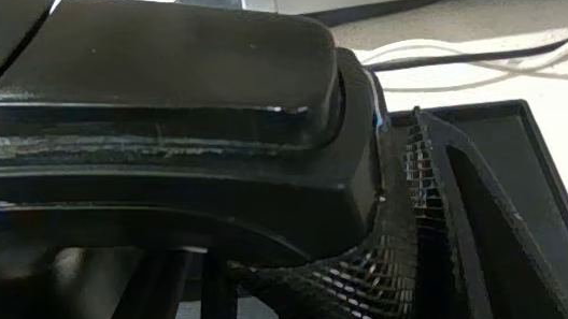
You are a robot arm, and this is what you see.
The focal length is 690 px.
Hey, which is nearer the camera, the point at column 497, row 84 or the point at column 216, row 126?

the point at column 216, row 126

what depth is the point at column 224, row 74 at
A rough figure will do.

3 inches

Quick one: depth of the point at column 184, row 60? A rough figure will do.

4 inches

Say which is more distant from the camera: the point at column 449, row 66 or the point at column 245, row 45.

the point at column 449, row 66

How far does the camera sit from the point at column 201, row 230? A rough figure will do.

3 inches

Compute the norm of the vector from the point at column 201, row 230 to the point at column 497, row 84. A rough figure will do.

22 inches

